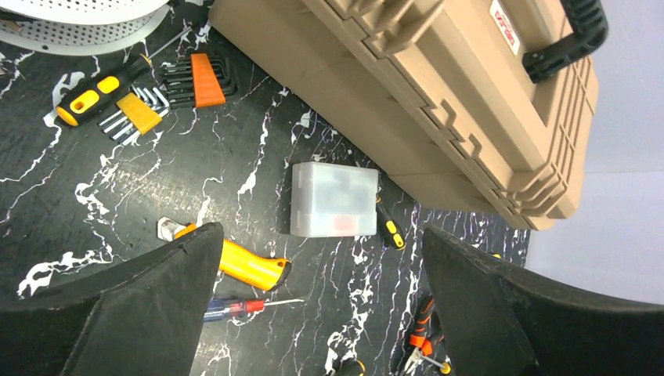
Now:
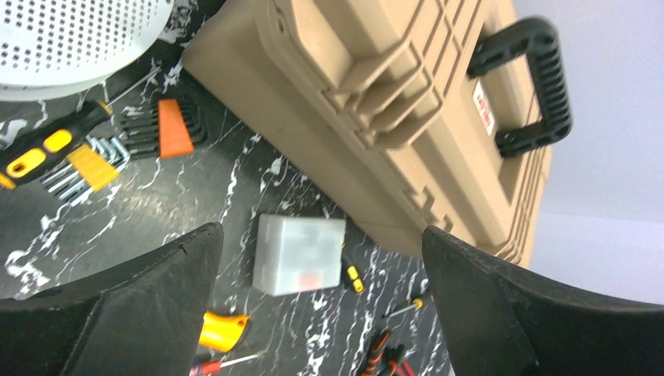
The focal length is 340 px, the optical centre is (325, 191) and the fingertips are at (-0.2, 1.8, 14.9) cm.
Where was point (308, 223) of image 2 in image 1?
[339, 169]
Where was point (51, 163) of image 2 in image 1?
[103, 104]
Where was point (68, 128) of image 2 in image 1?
[116, 75]
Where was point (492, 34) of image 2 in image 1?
out of view
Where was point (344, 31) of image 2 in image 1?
out of view
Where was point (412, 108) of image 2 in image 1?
[412, 1]
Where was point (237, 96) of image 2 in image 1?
[258, 42]
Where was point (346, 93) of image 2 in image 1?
out of view
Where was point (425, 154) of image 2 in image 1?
[437, 60]
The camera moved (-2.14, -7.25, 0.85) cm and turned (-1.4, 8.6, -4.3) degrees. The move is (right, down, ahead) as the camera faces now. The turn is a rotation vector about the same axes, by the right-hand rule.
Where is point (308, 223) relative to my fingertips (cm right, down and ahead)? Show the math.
Match in image 1: (339, 169)
Lens distortion: small
With the camera's turn undone = (339, 169) rotated by (1.4, -8.6, 4.3) degrees = (290, 160)
Parallax in y = 160 - 223 = -63 px
Pixels from centre = 160 - 191 = -31 px
Depth = (focal length * move down - pixels from centre * move ahead) / parallax = (340 * (-7.25) - (-31) * 0.85) / (-63) = (-2465 - (-26.35)) / (-63) = -2438.65 / (-63) = 38.7 cm
Right of the camera = (x - centre x) * depth / focal length = (308 - 325) * 38.7 / 340 = -1.9 cm
Down from the camera = (y - centre y) * depth / focal length = (223 - 191) * 38.7 / 340 = 3.6 cm
From the fingertips = (right, down, depth) - fingertips = (-1.9, 3.6, 38.7) - (-0.2, 1.8, 14.9) = (-1.7, 1.8, 23.8) cm
Between the fingers? no
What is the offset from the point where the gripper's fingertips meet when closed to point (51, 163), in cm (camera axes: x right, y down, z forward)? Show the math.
Match in image 1: (103, 104)
Lens distortion: small
With the camera's turn undone = (103, 104) rotated by (1.4, -8.6, 4.3) degrees = (28, 63)
Parallax in y = 63 - 163 = -100 px
Pixels from centre = 63 - 191 = -128 px
Depth = (focal length * move down - pixels from centre * move ahead) / parallax = (340 * (-7.25) - (-128) * 0.85) / (-100) = (-2465 - (-108.8)) / (-100) = -2356.2 / (-100) = 23.6 cm
Right of the camera ≈ -19.4 cm
Down from the camera ≈ -2.0 cm
From the fingertips = (right, down, depth) - fingertips = (-19.4, -2.0, 23.6) - (-0.2, 1.8, 14.9) = (-19.2, -3.8, 8.7) cm
Between the fingers? no
